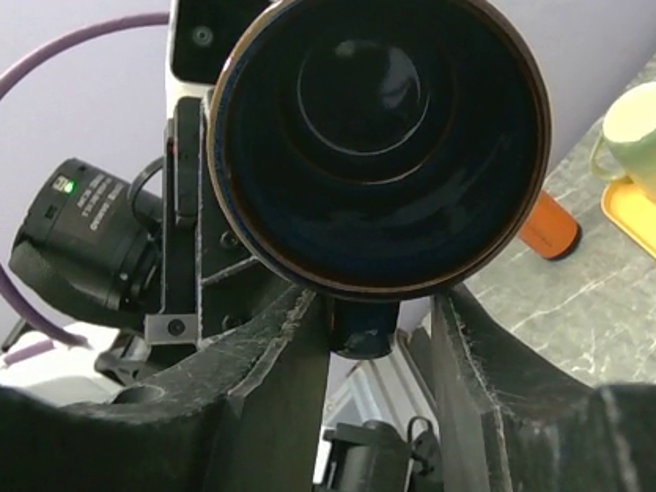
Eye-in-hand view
(1) how far away is the spot at pixel (604, 32) from the handle near (361, 323)
a) 74.4 cm b) 154.9 cm
Solution: a
(2) Measure how far the spot at pixel (368, 201) and the spot at pixel (79, 351) are from each other.
a) 17.1 cm b) 34.0 cm
Solution: b
(3) Which is the far one, the handle near (361, 323) or the spot at pixel (92, 250)?
a) the spot at pixel (92, 250) b) the handle near (361, 323)
Solution: a
(4) How far away from the viewer does the spot at pixel (79, 351) sit?
a) 250.0 cm b) 138.4 cm c) 76.6 cm d) 42.4 cm
Solution: d
(5) From this vantage point, how far off is the spot at pixel (291, 238)?
a) 58.5 cm b) 5.7 cm c) 12.4 cm d) 27.0 cm
Solution: c
(6) Distance between the spot at pixel (46, 194) and the spot at pixel (92, 250) please
a) 4.8 cm b) 7.2 cm c) 3.2 cm d) 2.2 cm
Solution: c
(7) From where the camera is, is the spot at pixel (46, 194) the more distant one compared to the spot at pixel (563, 268)?
a) Yes b) No
Solution: b
